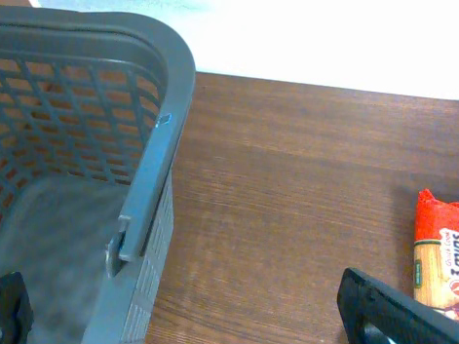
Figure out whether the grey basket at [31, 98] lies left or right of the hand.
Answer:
Left
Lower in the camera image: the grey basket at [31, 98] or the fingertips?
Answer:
The fingertips
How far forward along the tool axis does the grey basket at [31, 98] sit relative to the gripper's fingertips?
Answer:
11.3 in
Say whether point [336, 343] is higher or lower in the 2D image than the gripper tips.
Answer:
Lower
